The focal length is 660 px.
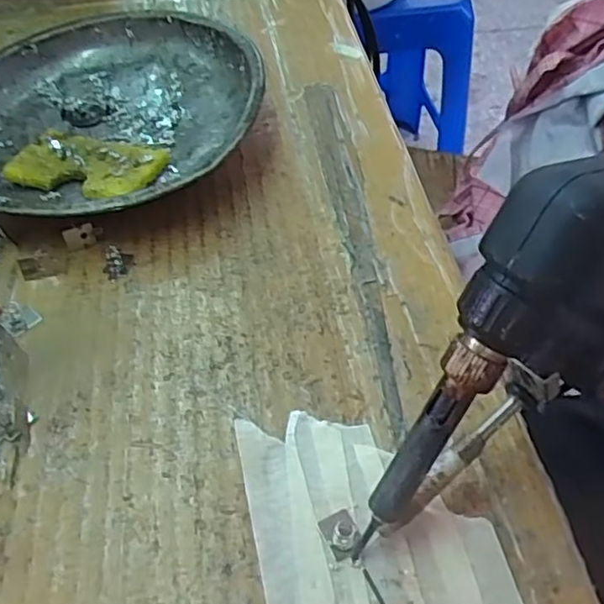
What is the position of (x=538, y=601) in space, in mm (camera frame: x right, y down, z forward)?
(59, 75, 171)

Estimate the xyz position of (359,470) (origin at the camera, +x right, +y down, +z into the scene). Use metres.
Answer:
(0.016, 0.048, 0.191)

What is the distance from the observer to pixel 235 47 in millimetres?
290

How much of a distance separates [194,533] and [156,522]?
1.1cm

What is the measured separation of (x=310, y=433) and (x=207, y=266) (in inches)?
3.02

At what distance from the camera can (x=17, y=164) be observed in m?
0.265

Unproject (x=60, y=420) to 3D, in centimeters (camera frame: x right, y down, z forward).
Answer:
(-7.5, 3.7, 20.1)

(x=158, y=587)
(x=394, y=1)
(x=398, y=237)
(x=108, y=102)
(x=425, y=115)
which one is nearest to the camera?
(x=158, y=587)

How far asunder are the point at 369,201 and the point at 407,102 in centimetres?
132.1

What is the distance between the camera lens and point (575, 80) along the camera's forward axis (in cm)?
82.4

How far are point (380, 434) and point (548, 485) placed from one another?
0.158 feet

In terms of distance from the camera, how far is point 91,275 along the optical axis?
0.239 m

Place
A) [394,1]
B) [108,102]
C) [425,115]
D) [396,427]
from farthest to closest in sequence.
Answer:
[425,115], [394,1], [108,102], [396,427]

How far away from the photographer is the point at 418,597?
170 millimetres

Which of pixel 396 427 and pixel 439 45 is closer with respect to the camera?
pixel 396 427

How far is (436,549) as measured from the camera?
0.177 m

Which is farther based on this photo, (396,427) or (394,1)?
(394,1)

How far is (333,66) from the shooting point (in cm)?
32.8

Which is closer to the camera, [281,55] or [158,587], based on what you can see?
[158,587]

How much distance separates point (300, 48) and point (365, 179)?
108 millimetres

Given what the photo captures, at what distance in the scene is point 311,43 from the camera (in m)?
0.340

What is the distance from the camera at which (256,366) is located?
0.702 ft

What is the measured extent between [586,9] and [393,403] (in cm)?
76.0
